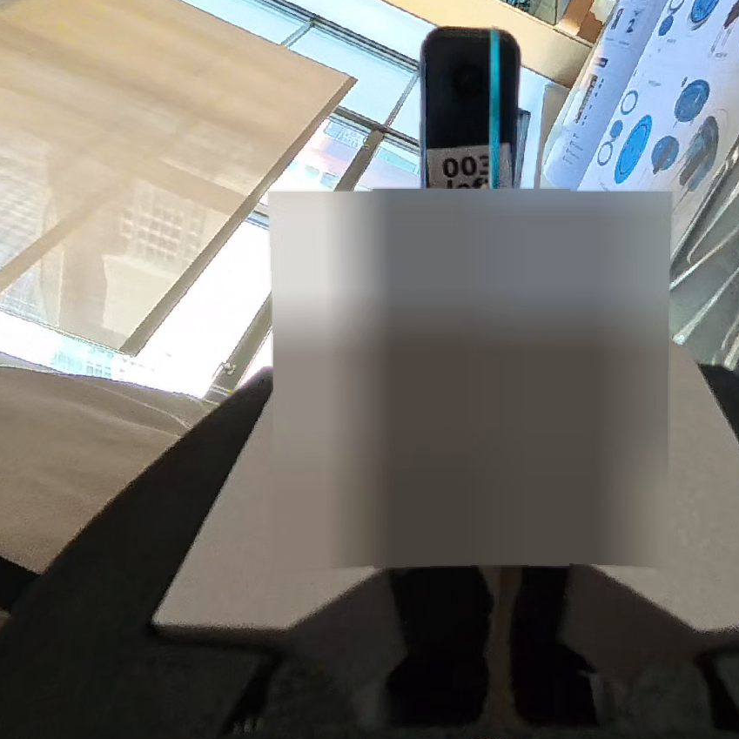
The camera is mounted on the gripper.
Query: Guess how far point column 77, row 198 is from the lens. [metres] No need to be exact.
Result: 2.6 metres
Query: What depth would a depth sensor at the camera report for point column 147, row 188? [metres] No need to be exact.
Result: 2.7 metres
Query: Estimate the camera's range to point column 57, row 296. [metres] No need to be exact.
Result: 2.4 metres
